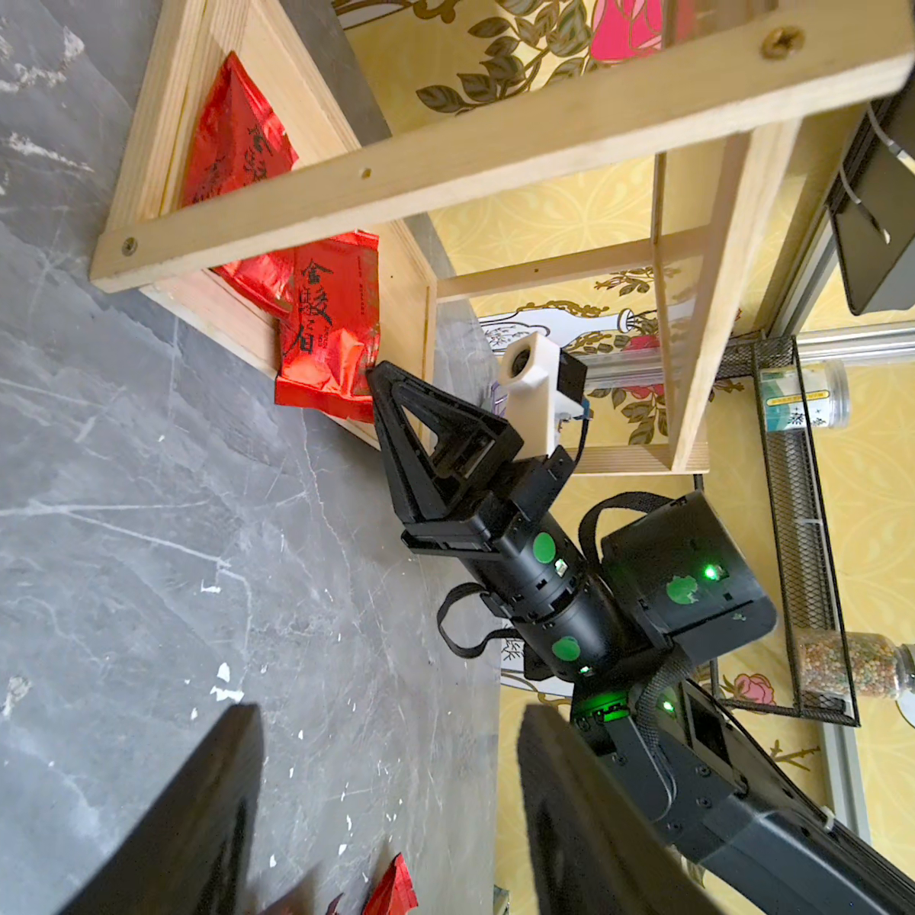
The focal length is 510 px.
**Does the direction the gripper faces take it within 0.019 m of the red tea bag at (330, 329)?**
No

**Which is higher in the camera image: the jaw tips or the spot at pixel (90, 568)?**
The spot at pixel (90, 568)

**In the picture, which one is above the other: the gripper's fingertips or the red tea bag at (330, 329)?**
The red tea bag at (330, 329)

